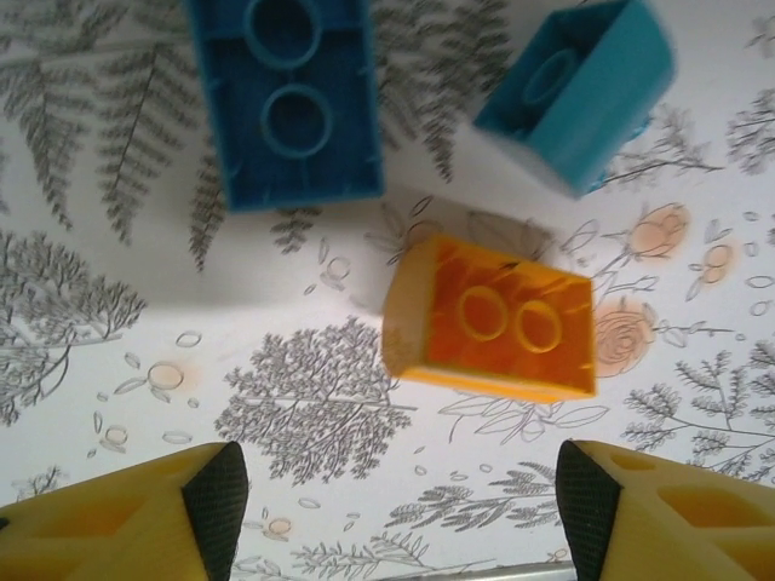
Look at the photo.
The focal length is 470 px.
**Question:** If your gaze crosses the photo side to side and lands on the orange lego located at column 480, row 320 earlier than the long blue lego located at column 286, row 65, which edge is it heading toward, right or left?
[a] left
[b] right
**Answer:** a

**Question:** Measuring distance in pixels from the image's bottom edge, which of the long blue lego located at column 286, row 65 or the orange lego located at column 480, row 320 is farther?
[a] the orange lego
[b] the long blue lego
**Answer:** b

